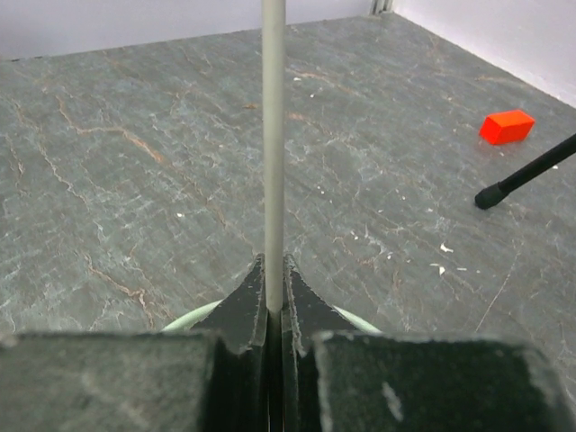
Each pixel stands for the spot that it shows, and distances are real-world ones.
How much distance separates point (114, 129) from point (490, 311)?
0.398 meters

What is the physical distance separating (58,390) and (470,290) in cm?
31.8

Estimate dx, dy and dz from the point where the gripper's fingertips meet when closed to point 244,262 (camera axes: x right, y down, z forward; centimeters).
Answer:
(-3.0, 1.9, 15.5)

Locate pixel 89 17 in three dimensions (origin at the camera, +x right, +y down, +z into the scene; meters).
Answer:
(-0.307, -0.307, 0.590)

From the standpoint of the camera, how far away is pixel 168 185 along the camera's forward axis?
36.0 cm

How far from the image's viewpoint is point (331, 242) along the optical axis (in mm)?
326

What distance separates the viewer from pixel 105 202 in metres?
0.339

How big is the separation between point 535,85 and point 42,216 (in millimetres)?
656

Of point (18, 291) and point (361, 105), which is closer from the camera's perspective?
point (18, 291)

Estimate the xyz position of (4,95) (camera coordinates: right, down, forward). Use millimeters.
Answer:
(-337, -143, 450)

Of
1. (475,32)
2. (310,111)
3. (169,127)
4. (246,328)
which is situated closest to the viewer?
(246,328)

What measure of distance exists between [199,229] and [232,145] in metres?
0.125

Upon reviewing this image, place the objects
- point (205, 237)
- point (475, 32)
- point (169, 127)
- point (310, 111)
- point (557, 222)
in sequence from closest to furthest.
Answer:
1. point (205, 237)
2. point (557, 222)
3. point (169, 127)
4. point (310, 111)
5. point (475, 32)

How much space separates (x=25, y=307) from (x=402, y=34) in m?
0.678

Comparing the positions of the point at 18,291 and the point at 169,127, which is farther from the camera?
the point at 169,127

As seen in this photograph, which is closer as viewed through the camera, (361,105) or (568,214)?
(568,214)

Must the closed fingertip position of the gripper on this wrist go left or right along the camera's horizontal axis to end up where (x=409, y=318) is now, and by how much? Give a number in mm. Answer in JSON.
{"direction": "right", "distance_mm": 92}

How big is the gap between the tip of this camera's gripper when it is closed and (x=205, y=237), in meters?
0.182

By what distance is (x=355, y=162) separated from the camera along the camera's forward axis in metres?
0.406

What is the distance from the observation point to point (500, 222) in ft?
1.181

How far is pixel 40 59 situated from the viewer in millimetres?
520

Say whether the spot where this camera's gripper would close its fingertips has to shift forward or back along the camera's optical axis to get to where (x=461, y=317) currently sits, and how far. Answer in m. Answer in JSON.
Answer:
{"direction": "forward", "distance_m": 0.136}

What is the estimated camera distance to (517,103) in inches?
20.81

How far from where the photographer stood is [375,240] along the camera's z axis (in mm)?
331

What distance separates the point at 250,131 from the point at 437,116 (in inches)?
9.30

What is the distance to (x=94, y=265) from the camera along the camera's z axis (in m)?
0.292

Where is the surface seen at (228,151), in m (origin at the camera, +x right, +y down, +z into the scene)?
(-0.062, -0.067, 0.403)
